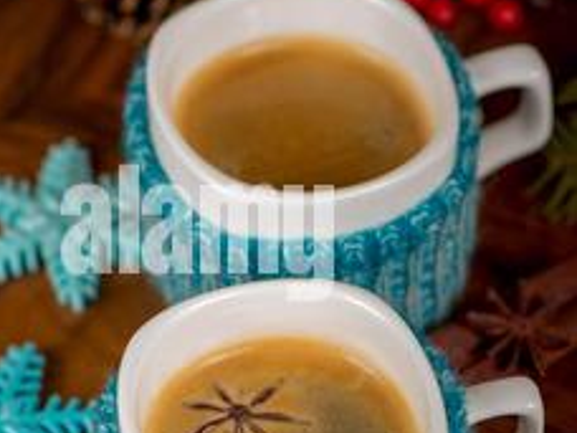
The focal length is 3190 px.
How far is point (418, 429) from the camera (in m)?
0.778
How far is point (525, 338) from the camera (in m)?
0.849
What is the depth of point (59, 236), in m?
0.879
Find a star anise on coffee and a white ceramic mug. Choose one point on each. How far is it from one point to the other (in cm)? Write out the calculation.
Star anise on coffee: at (241, 419), depth ~ 78.7 cm
White ceramic mug: at (355, 335), depth ~ 79.4 cm
Offset across the image ~ 3.5 cm
Depth offset = 79.4 - 78.7 = 0.7 cm
Total distance = sqrt(offset across the image**2 + depth offset**2) = sqrt(3.5**2 + 0.7**2) = 3.6 cm
